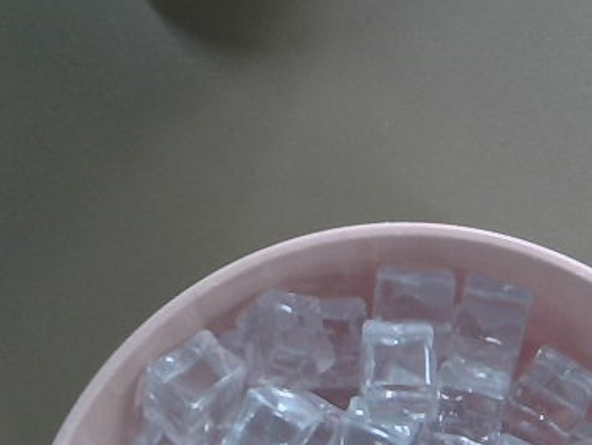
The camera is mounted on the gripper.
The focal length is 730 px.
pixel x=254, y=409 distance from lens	21.9 centimeters
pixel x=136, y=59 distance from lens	29.8 centimeters
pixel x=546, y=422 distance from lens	23.1 centimeters
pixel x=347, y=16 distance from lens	29.4 centimeters
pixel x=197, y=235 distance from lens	29.0 centimeters
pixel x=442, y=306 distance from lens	21.8 centimeters
